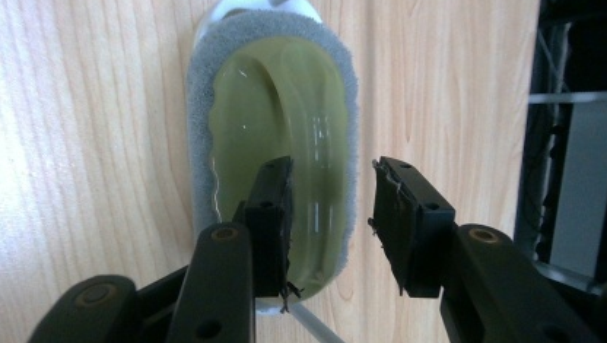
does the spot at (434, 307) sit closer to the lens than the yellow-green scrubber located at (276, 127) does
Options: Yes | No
No
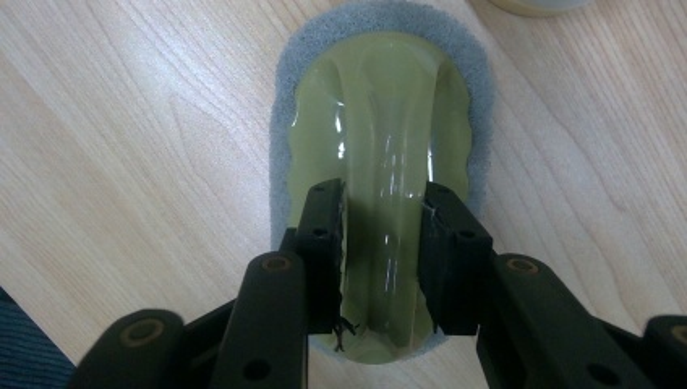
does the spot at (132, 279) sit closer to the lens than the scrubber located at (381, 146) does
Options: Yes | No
No
